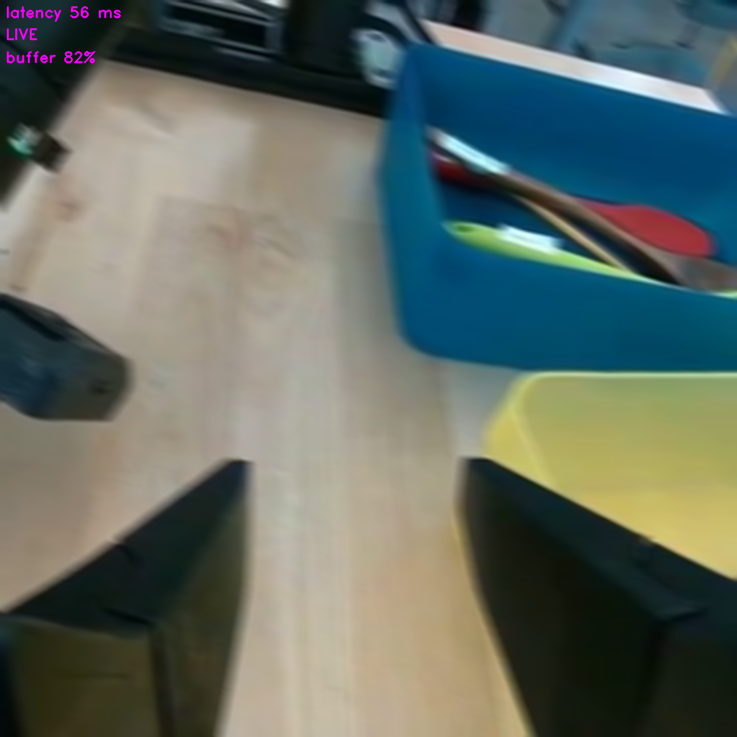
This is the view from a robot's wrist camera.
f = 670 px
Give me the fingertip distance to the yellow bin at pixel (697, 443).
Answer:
The separation between the fingertips and the yellow bin at pixel (697, 443) measures 9 in.
